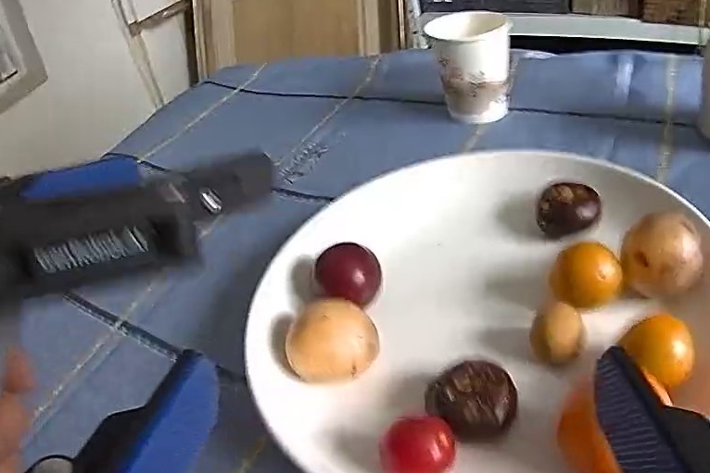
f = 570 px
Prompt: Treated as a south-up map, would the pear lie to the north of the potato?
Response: yes

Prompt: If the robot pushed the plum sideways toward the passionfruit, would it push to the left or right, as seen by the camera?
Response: right

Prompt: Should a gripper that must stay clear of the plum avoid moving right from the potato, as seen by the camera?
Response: no

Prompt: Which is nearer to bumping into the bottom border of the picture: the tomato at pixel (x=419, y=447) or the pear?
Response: the tomato

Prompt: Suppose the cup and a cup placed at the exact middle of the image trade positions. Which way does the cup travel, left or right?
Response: left

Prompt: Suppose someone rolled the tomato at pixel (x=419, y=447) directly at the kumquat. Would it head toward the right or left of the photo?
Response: right

